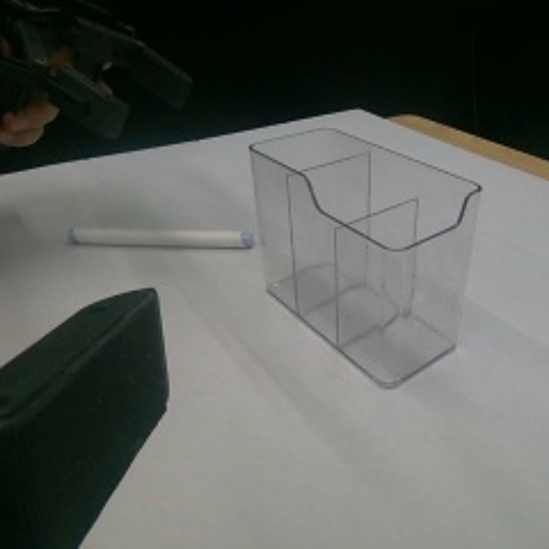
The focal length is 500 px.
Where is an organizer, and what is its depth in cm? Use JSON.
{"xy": [390, 273], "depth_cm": 22.6}
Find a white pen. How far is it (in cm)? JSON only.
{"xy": [83, 234], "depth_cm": 39.2}
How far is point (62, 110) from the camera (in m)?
0.27
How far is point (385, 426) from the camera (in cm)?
24.6
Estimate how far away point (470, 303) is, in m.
0.34
